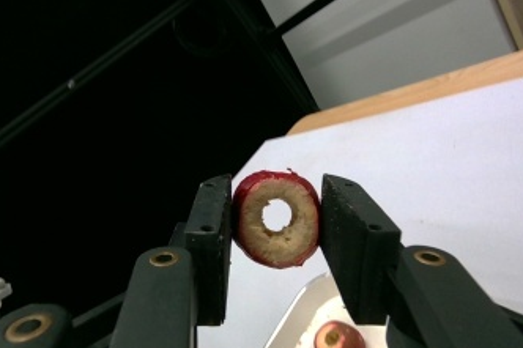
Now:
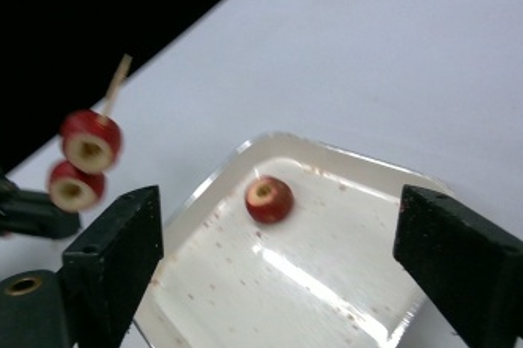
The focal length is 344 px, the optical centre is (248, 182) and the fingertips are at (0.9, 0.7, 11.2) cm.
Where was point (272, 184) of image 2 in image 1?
[340, 330]
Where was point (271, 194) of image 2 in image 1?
[340, 341]
